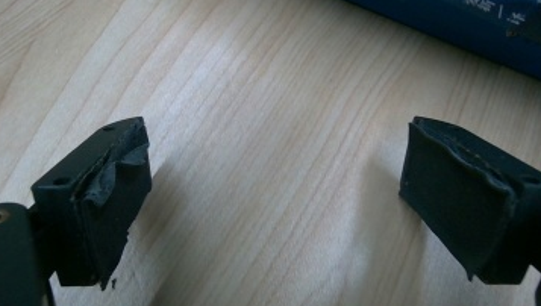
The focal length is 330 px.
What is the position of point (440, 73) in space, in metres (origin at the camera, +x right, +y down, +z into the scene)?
(0.061, -0.029, 0.122)

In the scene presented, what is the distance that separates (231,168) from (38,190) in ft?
0.178

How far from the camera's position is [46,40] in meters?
0.119

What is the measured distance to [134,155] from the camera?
0.080 meters

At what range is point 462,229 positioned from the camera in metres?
0.072

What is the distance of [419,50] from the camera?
12.5cm

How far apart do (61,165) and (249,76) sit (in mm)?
69

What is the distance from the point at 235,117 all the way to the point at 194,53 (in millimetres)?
31

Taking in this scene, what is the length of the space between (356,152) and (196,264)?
0.060 m

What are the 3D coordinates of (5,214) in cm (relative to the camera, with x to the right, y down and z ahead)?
(-5.0, 1.2, 5.9)

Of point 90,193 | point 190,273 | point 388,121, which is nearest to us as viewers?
point 90,193

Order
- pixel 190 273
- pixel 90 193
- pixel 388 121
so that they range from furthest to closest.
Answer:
1. pixel 388 121
2. pixel 190 273
3. pixel 90 193

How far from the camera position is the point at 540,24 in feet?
0.337

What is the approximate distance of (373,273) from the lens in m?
0.094

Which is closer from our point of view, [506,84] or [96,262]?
[96,262]

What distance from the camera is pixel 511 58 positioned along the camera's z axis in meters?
0.119

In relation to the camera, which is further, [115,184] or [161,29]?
[161,29]

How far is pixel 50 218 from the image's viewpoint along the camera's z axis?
0.060 metres

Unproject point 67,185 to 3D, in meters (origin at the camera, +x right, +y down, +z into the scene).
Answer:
(-0.038, 0.006, 0.059)

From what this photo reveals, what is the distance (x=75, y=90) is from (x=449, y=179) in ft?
0.386

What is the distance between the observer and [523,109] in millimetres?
118

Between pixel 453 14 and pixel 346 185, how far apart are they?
7.1 cm

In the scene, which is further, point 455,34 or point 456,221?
point 455,34
